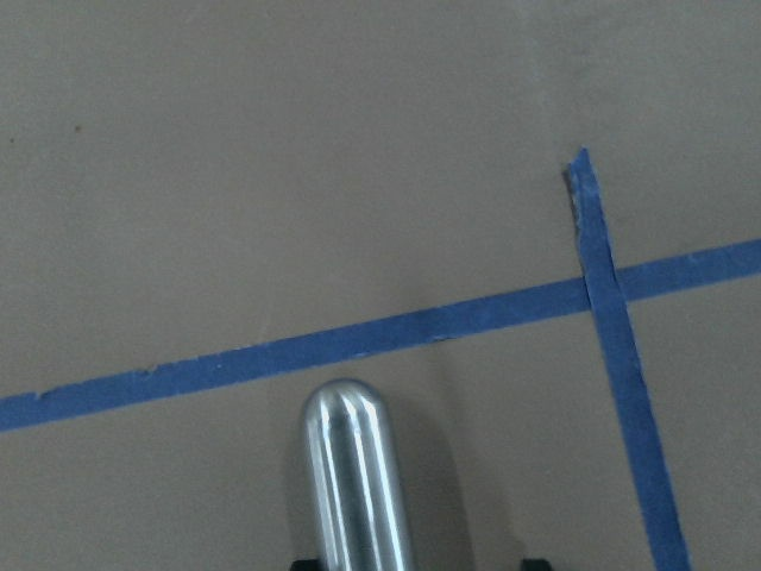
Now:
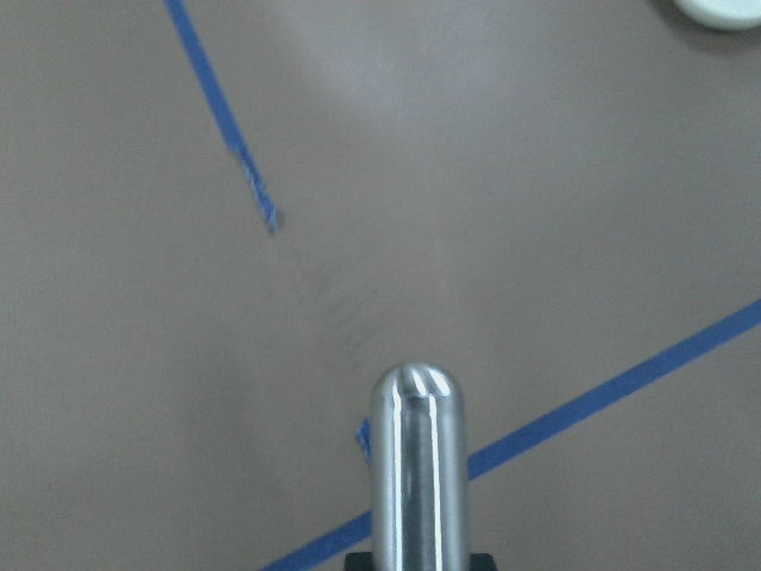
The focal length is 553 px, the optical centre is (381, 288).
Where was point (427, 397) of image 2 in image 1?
moved
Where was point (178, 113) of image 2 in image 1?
out of view
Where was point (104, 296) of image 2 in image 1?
out of view
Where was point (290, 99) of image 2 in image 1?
out of view
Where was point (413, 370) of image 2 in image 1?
moved
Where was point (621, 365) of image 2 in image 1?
out of view
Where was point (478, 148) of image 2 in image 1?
out of view
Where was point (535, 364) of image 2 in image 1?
out of view
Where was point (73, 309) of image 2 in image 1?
out of view
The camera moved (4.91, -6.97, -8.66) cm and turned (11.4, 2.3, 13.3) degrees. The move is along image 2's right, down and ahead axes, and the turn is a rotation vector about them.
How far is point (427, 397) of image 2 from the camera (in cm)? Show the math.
Same point in image 1: it moved, so can't triangulate
Depth by eye ≈ 13.0 cm
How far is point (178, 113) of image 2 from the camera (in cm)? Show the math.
Same point in image 1: out of view, so can't triangulate
Depth by eye ≈ 30.4 cm
